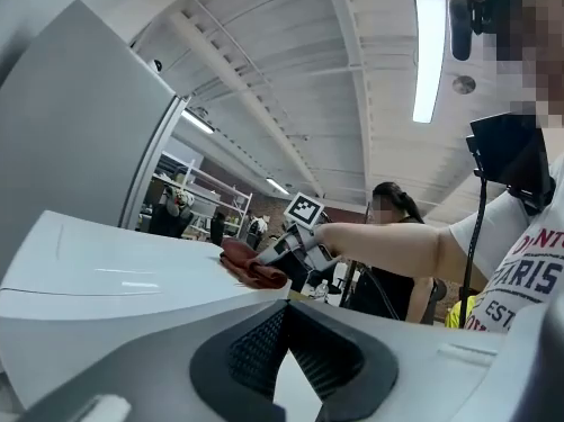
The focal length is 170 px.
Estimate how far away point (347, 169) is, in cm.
352.0
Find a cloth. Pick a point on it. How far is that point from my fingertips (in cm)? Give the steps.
Where the fingertips would meet: pixel (295, 298), depth ≈ 11.0 cm
Cloth: pixel (239, 257), depth ≈ 33.6 cm
Forward = object depth - fingertip depth = 33.6 - 11.0 = 22.6 cm
Right of the fingertips ≈ -9.9 cm
Down from the fingertips ≈ 2.2 cm
Total distance = sqrt(forward^2 + right^2 + down^2) = sqrt(22.6^2 + (-9.9)^2 + 2.2^2) = 24.8 cm
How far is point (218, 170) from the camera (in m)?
4.31
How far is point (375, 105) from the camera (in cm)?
170.8
